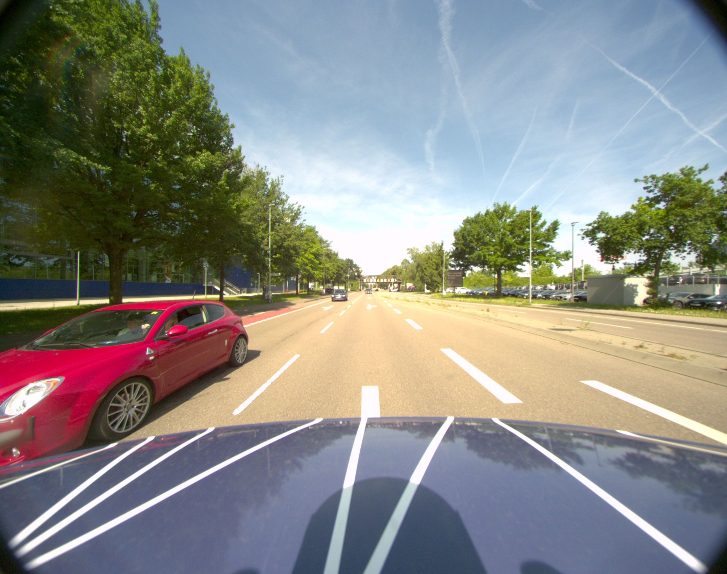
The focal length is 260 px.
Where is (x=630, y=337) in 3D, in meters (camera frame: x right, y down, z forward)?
(8.52, 1.52, 8.20)

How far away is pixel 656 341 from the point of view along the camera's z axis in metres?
7.41

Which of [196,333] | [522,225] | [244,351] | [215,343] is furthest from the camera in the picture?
[522,225]

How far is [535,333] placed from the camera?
785cm

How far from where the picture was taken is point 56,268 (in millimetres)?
32743

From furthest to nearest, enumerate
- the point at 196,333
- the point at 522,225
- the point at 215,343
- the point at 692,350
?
the point at 522,225 → the point at 692,350 → the point at 196,333 → the point at 215,343

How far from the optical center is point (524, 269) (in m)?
34.5

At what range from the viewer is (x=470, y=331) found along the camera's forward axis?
30.2 ft

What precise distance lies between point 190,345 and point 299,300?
2925cm

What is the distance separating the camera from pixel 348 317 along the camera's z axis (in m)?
14.8

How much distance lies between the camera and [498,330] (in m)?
9.13

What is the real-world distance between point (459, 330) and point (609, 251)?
621 inches

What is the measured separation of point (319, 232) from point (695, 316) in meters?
54.6

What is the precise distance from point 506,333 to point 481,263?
29861mm

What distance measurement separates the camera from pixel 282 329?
36.4 ft

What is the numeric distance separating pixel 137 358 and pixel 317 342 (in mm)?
5349

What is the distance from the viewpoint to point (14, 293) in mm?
20071

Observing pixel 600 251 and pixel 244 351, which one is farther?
pixel 600 251

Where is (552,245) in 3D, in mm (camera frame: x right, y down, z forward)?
(26342, -6235, 35758)

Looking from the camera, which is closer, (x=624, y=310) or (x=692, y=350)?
(x=692, y=350)

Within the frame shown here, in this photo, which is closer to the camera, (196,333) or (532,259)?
(196,333)

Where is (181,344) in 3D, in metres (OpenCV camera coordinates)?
(-2.50, 0.73, 3.47)

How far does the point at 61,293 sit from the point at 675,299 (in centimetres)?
5041
